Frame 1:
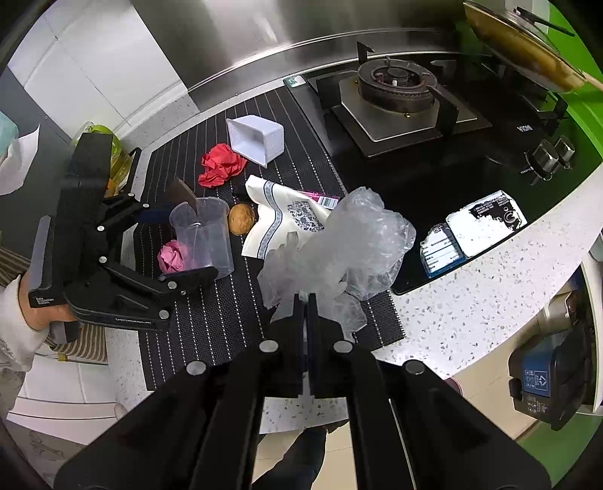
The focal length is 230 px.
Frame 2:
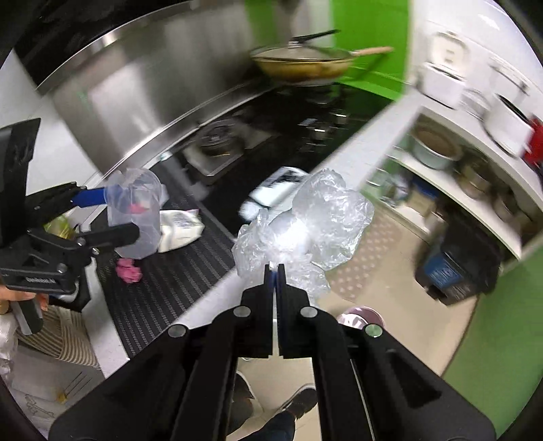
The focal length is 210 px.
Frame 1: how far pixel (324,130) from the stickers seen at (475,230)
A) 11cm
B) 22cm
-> B
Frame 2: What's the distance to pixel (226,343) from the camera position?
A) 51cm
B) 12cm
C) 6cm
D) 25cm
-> C
